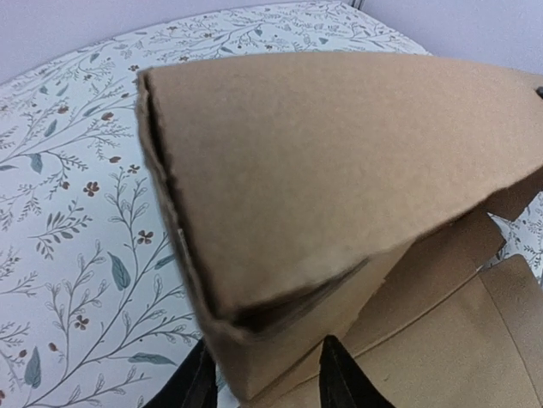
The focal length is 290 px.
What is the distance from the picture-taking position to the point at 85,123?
285mm

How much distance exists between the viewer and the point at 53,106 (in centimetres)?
29.5

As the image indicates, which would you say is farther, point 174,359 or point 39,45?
point 39,45

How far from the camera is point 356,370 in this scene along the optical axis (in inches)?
2.79

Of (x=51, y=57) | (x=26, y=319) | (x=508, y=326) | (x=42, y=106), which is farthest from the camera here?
(x=51, y=57)

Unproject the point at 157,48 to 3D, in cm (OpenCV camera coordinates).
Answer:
(-17.8, -24.3, 39.0)

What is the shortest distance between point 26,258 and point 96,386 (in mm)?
129

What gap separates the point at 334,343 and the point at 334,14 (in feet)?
2.322

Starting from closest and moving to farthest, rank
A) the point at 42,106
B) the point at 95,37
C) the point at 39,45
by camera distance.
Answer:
1. the point at 42,106
2. the point at 39,45
3. the point at 95,37

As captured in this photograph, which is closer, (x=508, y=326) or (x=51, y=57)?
(x=508, y=326)

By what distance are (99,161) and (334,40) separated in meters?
0.449

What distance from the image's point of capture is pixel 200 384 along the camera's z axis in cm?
7.2

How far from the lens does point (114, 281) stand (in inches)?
7.84

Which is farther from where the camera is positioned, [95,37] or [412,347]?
[95,37]

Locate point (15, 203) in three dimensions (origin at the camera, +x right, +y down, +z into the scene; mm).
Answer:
(-258, 0, 216)

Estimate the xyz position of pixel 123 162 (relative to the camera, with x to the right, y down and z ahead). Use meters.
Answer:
(-0.146, -0.040, 0.262)

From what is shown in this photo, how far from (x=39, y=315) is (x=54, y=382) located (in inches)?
2.15

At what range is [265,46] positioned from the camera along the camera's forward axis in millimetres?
424

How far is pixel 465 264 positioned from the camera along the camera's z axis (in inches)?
9.75

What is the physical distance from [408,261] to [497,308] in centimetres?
12.1

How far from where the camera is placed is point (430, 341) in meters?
0.202

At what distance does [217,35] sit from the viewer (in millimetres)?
431

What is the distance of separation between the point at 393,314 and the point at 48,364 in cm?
27.4
